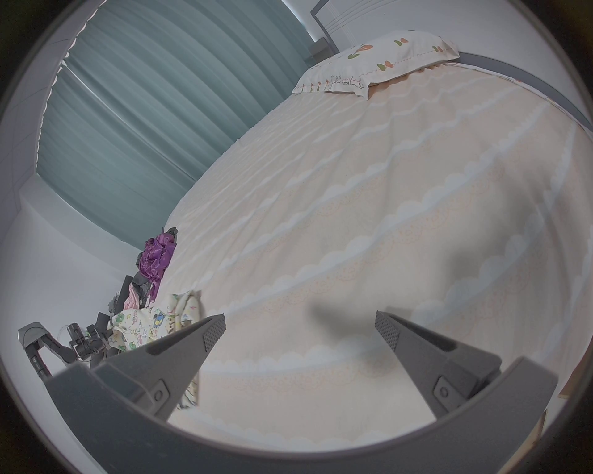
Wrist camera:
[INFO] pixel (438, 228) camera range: 101 mm.
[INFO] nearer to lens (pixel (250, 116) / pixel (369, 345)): Pixel (369, 345).
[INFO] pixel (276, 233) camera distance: 212 mm.
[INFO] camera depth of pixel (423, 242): 105 mm.
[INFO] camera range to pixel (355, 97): 295 mm.
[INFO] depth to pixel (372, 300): 109 mm.
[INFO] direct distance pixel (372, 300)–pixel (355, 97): 437 mm.
